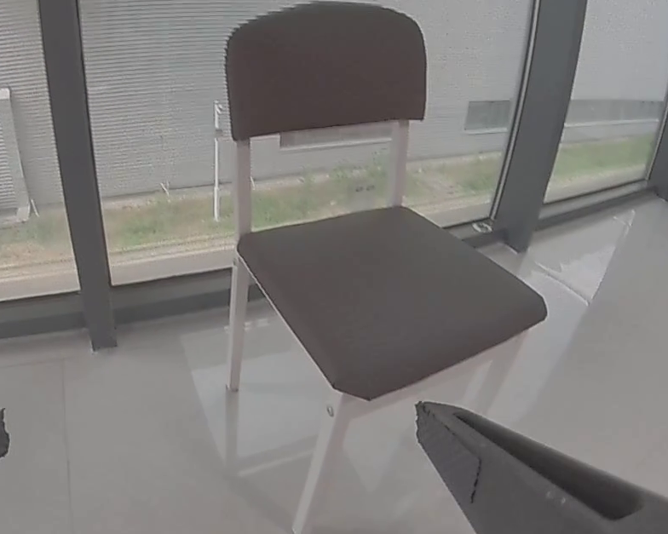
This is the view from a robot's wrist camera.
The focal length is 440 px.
For the spot at 119,71 and the spot at 128,312, whose distance to the camera is larger?

spot at 128,312

What is the direct line distance between the spot at 174,481 and the spot at 128,312 (m)? Round it. Number only.

0.48

I'd like the distance from the camera to the spot at 174,481. I need it in m. Round it. Number only.

0.78

The spot at 100,347 from the spot at 47,281, distance (m)? Round it. Number only.

0.23

Which is the more distant of the spot at 589,198 and the spot at 49,253?

spot at 589,198

